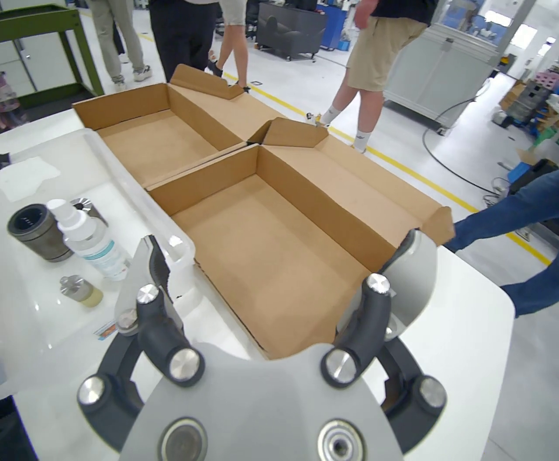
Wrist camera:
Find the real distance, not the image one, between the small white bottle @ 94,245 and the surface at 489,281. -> 61.8 centimetres
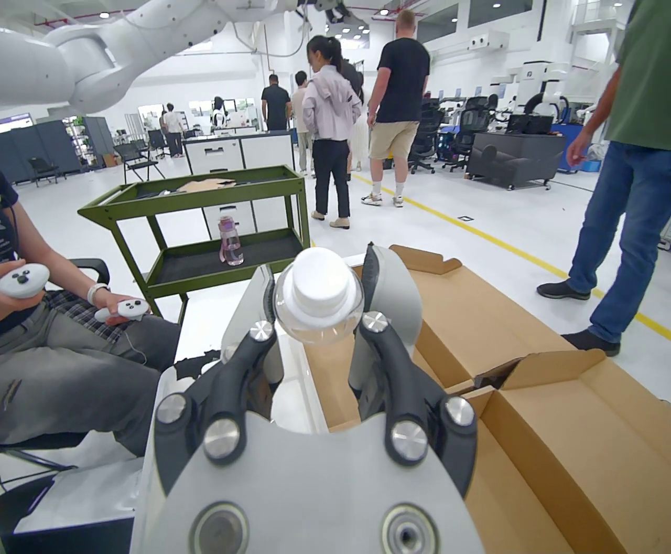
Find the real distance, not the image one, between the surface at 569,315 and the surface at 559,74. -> 315.2 centimetres
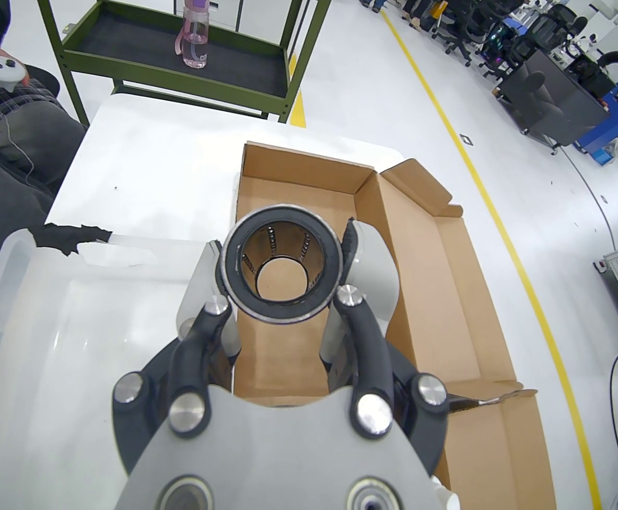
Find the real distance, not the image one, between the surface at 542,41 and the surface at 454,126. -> 197.9 centimetres
